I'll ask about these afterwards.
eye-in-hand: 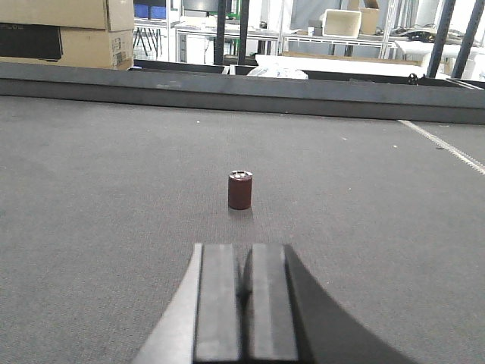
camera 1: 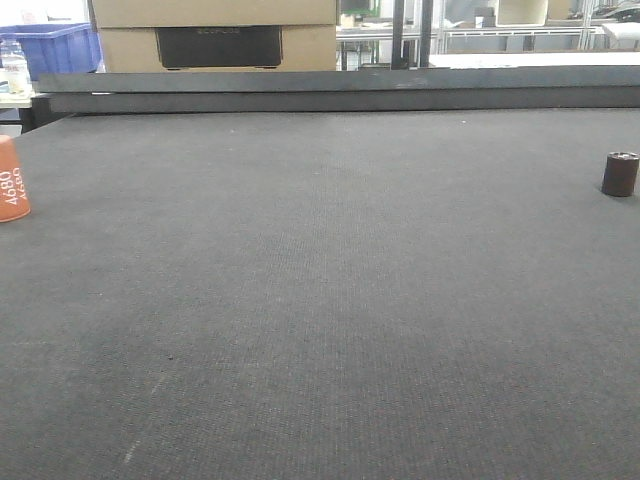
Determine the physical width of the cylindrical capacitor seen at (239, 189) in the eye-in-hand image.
I'd say 1.1 inches.

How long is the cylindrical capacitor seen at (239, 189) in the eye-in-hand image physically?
About 1.9 inches, I think.

